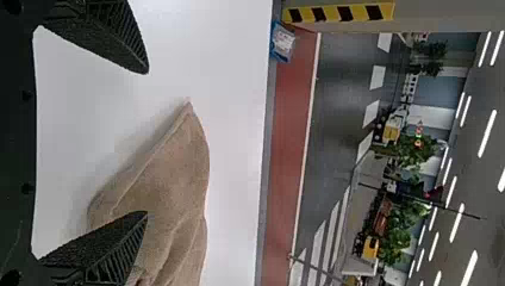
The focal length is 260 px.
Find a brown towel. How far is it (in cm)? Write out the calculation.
Position in the image: (160, 187)
Opposite edges: (100, 192), (204, 195)
Size in the image = √((204 - 100)² + (195 - 192)²) = 104 px
Physical size ≈ 13.1 cm
Distance from the camera = focal length · physical size / size in the image = 260 · 13.1 / 104 = 32.8 cm
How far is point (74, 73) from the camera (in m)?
0.234
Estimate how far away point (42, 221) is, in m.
0.235
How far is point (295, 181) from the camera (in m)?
3.092
